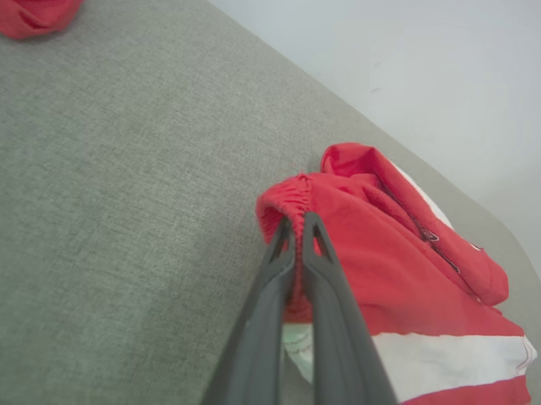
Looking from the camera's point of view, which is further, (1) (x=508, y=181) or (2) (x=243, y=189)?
(1) (x=508, y=181)

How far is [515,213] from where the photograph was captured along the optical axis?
692mm

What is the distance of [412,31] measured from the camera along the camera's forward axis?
18.08 inches

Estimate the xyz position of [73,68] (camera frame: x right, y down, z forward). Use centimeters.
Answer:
(-11.9, -8.1, 17.5)

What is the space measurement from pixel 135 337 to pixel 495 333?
0.984 feet

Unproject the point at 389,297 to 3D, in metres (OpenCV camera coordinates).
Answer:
(0.073, 0.058, 0.159)

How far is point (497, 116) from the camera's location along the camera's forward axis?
0.528 metres

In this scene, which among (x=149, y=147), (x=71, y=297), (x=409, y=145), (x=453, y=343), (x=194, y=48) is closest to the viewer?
(x=71, y=297)

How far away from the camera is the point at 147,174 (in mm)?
164

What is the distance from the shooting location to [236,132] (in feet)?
0.706

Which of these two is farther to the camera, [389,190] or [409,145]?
[409,145]

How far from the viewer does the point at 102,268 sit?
0.436 feet

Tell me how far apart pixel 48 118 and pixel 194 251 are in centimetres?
10.4

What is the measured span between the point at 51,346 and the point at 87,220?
0.184 ft

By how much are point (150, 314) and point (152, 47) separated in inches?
7.79

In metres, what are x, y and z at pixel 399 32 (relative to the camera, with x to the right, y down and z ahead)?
(0.225, -0.299, 0.465)

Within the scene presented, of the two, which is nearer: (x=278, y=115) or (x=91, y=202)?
(x=91, y=202)

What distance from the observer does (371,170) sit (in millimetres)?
229

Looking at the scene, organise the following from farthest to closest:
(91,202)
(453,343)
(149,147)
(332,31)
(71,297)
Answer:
(332,31), (453,343), (149,147), (91,202), (71,297)

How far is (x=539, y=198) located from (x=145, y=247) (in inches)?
36.43

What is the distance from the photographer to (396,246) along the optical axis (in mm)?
167

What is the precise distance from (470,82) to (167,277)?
2.054ft

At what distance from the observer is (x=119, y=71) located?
0.192 metres
